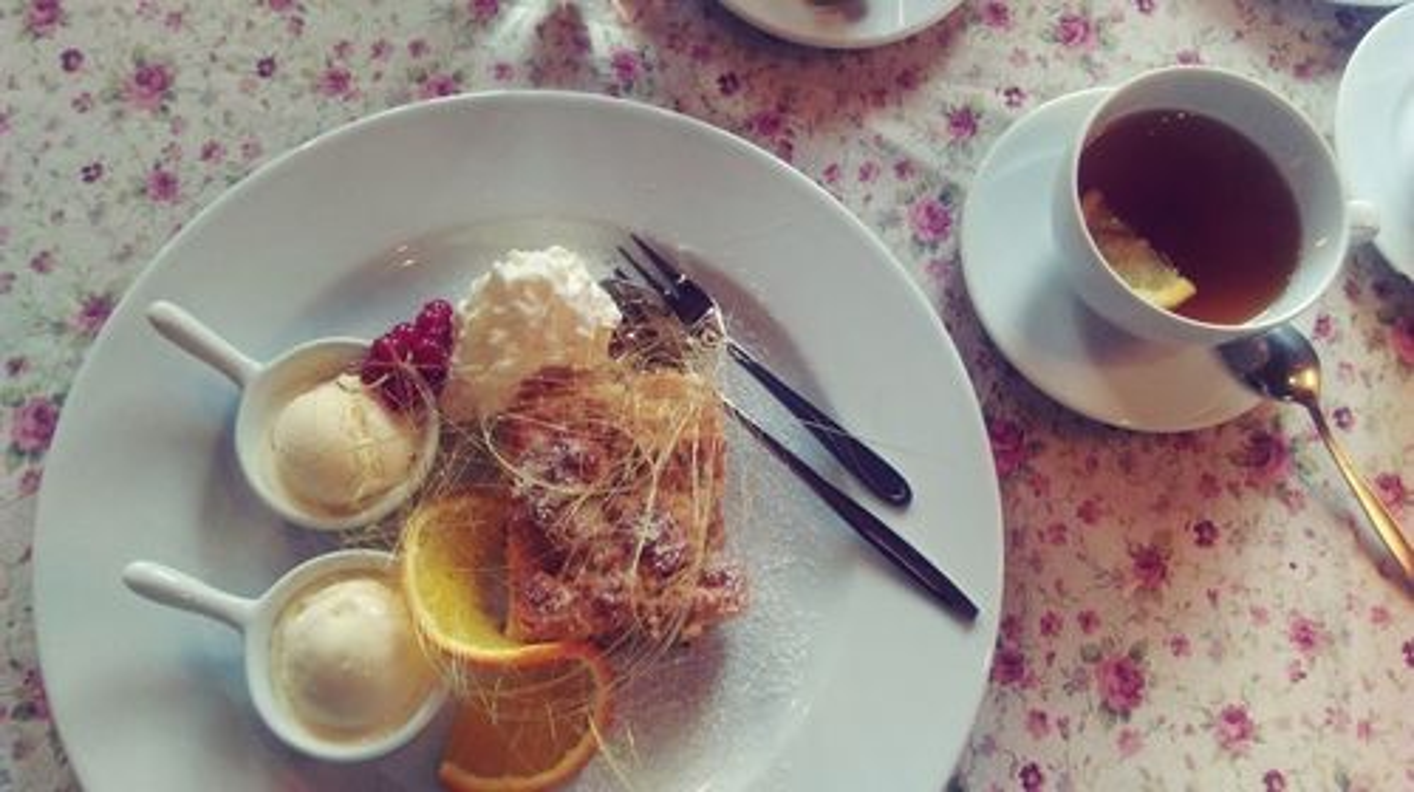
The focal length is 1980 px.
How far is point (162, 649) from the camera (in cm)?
60.3
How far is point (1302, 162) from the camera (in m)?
0.646
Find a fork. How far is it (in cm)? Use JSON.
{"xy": [776, 386], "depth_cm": 65.2}
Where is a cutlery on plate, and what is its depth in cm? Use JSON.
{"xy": [835, 496], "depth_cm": 63.9}
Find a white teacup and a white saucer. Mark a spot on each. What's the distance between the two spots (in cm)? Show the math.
White teacup: pixel (1274, 142), depth ≈ 65.0 cm
White saucer: pixel (1053, 304), depth ≈ 66.3 cm
Offset in the image plane ≈ 8.8 cm
Depth offset = 66.3 - 65.0 = 1.3 cm
Distance = √(offset in the image plane² + depth offset²) = √(8.8² + 1.3²) = 8.9 cm
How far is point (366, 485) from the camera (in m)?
0.617
